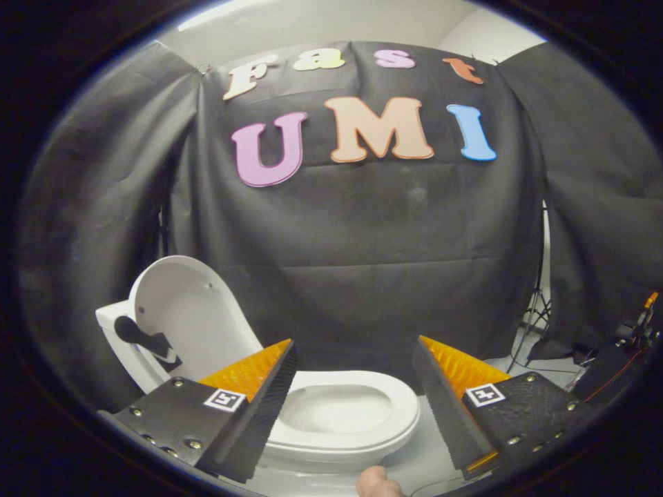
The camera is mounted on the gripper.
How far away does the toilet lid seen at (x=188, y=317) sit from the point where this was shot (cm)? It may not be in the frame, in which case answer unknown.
about 39.8 centimetres
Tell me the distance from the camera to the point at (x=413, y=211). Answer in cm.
about 70.3 centimetres
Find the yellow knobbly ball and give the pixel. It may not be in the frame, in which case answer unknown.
unknown
